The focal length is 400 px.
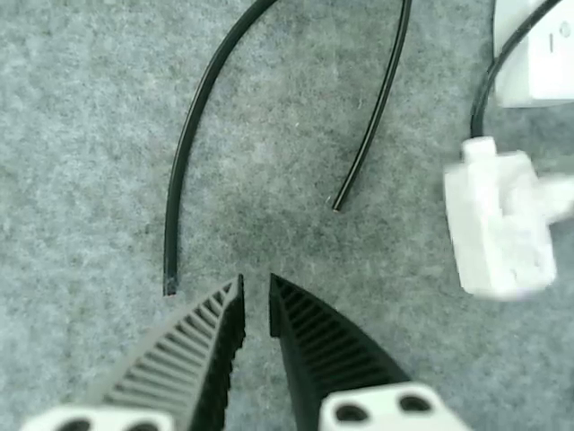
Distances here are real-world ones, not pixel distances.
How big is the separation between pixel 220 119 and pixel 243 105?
0.034 ft

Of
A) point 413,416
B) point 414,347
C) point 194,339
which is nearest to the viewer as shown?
point 413,416

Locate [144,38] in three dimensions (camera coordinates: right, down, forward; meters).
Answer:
(-0.050, -0.063, 0.145)

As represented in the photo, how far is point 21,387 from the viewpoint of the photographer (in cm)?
13.8

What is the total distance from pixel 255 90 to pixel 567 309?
0.517ft

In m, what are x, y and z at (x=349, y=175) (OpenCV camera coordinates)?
(0.024, -0.015, 0.153)

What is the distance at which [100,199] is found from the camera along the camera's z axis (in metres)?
0.142

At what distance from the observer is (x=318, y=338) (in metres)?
0.098

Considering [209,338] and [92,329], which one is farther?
[92,329]

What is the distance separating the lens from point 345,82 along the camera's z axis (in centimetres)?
15.6

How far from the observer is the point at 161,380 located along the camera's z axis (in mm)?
82

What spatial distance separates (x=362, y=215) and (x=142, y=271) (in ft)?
0.277

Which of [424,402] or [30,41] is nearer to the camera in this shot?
[424,402]

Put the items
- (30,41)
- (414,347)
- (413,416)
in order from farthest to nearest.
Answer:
(414,347) → (30,41) → (413,416)

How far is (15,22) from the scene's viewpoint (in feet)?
0.454

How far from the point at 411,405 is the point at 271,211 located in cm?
8.9

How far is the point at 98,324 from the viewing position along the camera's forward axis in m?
0.142

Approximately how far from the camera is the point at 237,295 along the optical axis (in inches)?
4.44

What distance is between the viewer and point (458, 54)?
163mm

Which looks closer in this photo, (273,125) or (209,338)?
(209,338)

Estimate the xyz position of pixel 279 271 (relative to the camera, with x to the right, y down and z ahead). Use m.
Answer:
(-0.002, 0.021, 0.152)

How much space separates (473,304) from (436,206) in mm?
42

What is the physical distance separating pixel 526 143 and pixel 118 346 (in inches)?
6.95
